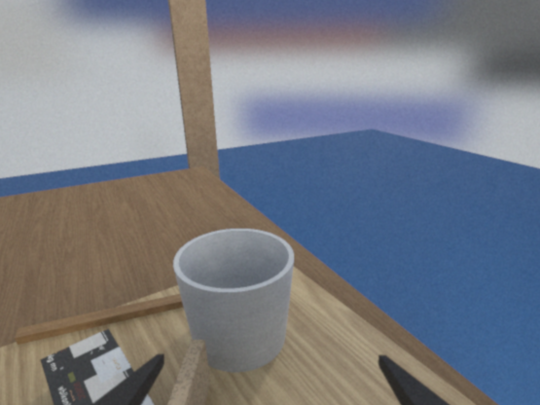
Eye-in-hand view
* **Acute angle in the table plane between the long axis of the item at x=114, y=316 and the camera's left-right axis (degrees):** 20
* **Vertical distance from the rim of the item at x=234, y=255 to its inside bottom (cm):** 9.6
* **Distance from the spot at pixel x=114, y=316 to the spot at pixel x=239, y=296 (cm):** 19.5
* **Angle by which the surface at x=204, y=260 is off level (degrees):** 86
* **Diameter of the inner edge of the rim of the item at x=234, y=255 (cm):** 10.6
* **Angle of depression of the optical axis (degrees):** 23
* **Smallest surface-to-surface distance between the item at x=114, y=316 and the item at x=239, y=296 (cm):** 2.7
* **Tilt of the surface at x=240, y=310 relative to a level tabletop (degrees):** 86
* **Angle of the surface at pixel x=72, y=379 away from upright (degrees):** 90
